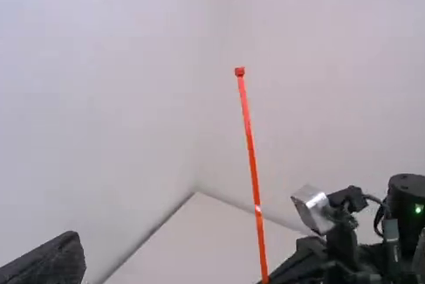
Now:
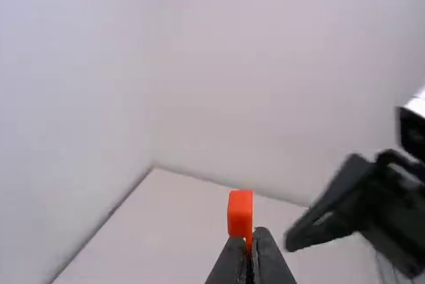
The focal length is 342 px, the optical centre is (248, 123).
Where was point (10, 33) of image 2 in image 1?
[89, 57]
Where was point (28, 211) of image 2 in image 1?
[80, 222]
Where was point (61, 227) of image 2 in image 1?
[106, 240]
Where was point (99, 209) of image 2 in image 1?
[142, 227]
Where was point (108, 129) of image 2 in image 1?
[160, 151]
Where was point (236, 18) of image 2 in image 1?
[292, 54]
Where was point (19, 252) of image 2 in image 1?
hidden
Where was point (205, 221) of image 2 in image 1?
[242, 253]
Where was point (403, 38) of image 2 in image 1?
out of view
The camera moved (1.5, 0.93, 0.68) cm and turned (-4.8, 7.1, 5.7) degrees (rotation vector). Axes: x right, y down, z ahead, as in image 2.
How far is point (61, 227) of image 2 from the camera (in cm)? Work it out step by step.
Same point in image 1: (106, 240)
Lens distortion: small
Corrected for the turn = (106, 240) rotated by (4.8, -7.1, -5.7) degrees = (70, 231)
Shift in x = 70 - 61 = 9 px, too small to triangulate
Depth: about 66.2 cm
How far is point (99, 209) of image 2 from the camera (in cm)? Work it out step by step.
Same point in image 1: (142, 227)
Lens distortion: small
Corrected for the turn = (142, 227) rotated by (4.8, -7.1, -5.7) degrees = (107, 213)
Shift in x = 107 - 99 = 8 px, too small to triangulate
Depth: about 80.1 cm
